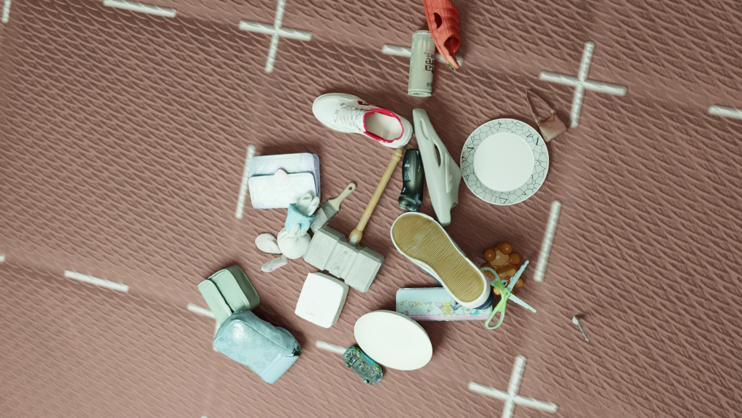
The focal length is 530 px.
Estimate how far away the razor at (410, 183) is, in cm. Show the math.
Opposite edges: (415, 148), (408, 211)
Physical size across the view ≈ 14.0 cm
Size in pixels = √((415 − 408)² + (211 − 148)²) = 63 px
Depth = focal length × physical size / size in pixels = 530 × 14.0 / 63 = 117.8 cm
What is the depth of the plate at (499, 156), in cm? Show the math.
Opposite edges: (460, 161), (549, 161)
Physical size across the view ≈ 19.8 cm
Size in pixels = 549 − 460 = 89 px
Depth = focal length × physical size / size in pixels = 530 × 19.8 / 89 = 117.9 cm
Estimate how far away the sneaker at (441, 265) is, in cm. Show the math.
Opposite edges: (397, 217), (491, 300)
Physical size across the view ≈ 27.1 cm
Size in pixels = √((491 − 397)² + (300 − 217)²) = 125 px
Depth = focal length × physical size / size in pixels = 530 × 27.1 / 125 = 114.9 cm
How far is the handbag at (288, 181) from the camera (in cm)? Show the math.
Opposite edges: (247, 181), (320, 181)
Physical size across the view ≈ 16.8 cm
Size in pixels = 320 − 247 = 73 px
Depth = focal length × physical size / size in pixels = 530 × 16.8 / 73 = 122.0 cm
